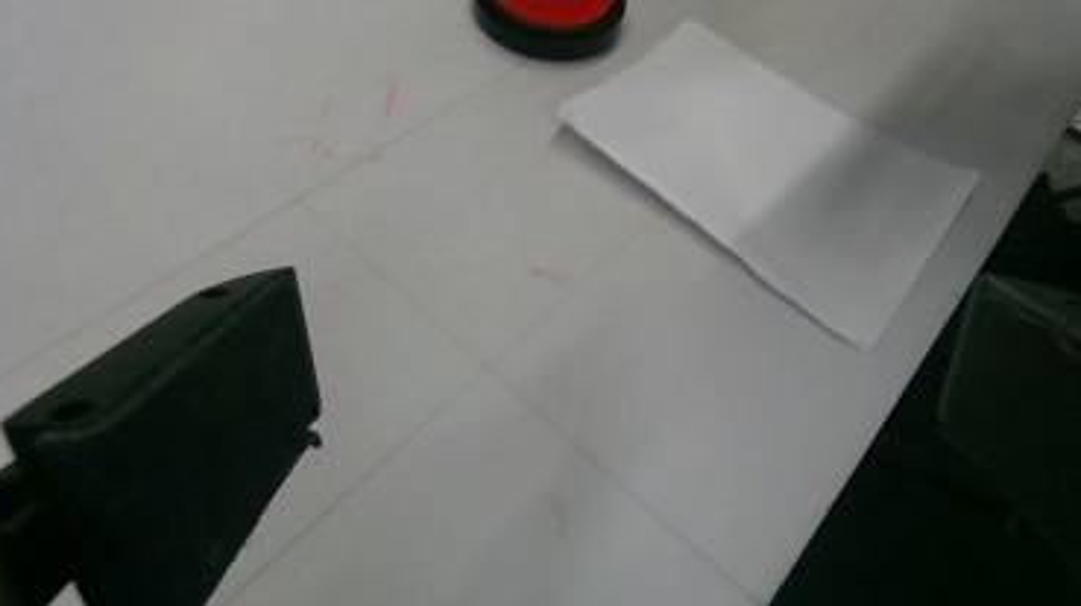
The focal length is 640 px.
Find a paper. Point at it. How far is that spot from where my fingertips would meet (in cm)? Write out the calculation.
Where the fingertips would meet: at (614, 324), depth ~ 10.8 cm
Paper: at (824, 200), depth ~ 25.8 cm
Forward = object depth - fingertip depth = 25.8 - 10.8 = 15.0 cm
Right of the fingertips ~ 9.2 cm
Down from the fingertips ~ -5.7 cm
Total distance = sqrt(forward**2 + right**2 + down**2) = sqrt(15.0**2 + 9.2**2 + (-5.7)**2) = 18.5 cm
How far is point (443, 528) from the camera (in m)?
0.174
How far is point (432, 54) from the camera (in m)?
0.265
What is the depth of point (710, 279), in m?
0.231
